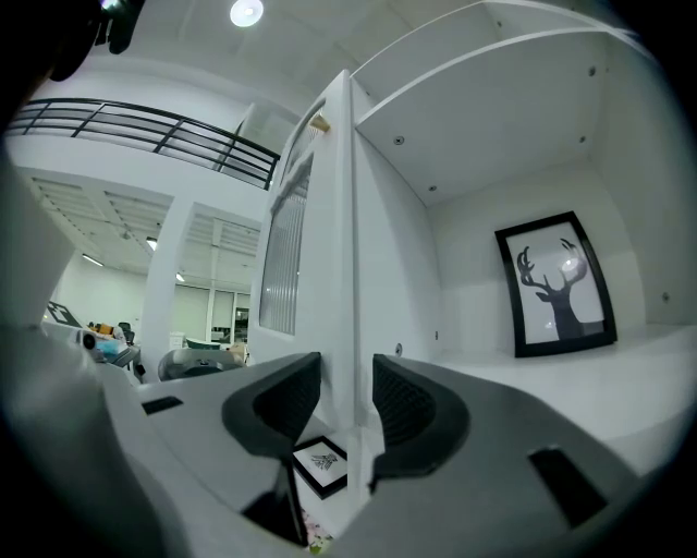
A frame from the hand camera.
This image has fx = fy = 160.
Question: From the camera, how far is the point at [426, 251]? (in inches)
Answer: 10.2 inches or so.

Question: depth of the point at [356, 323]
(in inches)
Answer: Somewhere near 4.6 inches.

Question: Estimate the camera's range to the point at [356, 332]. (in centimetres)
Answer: That's 11.6 centimetres.

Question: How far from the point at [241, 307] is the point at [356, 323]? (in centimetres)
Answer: Estimated: 548.6 centimetres.

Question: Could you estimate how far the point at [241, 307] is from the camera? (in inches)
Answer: It's roughly 174.3 inches from the lens.

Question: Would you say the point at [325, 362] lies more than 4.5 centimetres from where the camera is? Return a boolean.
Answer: True

